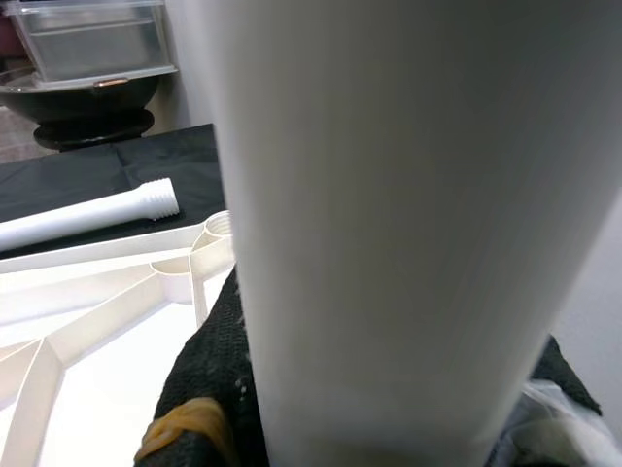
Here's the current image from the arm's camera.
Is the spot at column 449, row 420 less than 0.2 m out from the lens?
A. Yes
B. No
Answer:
A
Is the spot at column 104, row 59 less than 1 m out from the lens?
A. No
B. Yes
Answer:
B
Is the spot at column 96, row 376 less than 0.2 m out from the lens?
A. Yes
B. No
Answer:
B
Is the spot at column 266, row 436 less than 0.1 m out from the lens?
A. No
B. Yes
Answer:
B
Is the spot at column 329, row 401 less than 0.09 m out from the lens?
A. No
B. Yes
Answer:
B
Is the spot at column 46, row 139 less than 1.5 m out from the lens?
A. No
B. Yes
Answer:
B
